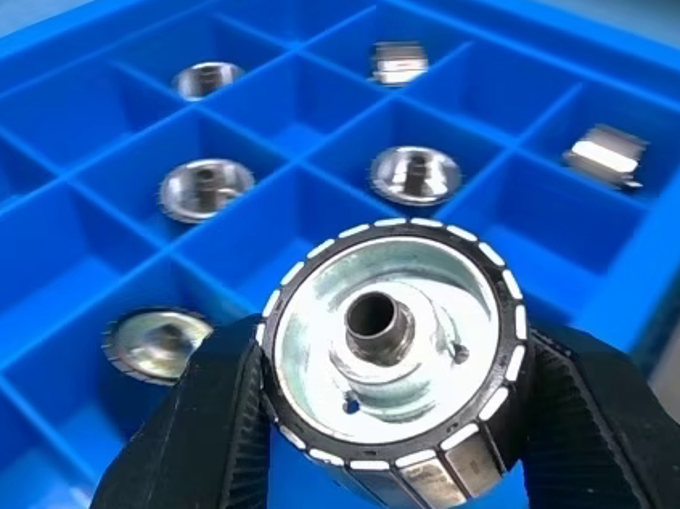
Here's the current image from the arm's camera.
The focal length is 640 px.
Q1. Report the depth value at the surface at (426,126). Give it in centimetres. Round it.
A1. 23 cm.

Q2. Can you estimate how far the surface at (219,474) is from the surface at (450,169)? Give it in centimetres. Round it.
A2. 18 cm.

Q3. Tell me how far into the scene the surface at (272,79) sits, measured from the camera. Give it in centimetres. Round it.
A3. 25 cm.

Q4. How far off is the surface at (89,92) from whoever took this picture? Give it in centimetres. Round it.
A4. 24 cm.

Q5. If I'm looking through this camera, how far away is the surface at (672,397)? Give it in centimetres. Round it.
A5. 20 cm.

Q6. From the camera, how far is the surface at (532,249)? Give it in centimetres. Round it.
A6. 23 cm.

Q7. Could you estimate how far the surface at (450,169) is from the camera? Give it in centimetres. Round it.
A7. 23 cm.

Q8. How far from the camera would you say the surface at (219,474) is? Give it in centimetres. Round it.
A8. 6 cm.

